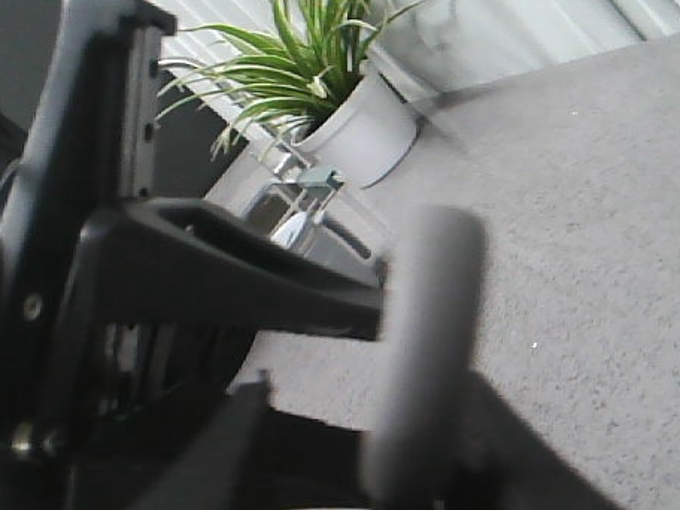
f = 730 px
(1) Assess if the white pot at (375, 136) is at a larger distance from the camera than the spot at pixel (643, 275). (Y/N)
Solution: Y
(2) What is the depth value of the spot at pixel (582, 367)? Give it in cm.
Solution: 51.6 cm
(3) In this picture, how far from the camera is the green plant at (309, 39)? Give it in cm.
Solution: 104.3 cm
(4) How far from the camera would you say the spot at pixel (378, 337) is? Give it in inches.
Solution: 5.8 in
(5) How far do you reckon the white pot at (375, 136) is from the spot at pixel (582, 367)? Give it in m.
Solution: 0.641 m
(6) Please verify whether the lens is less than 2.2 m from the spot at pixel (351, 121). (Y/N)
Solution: Y
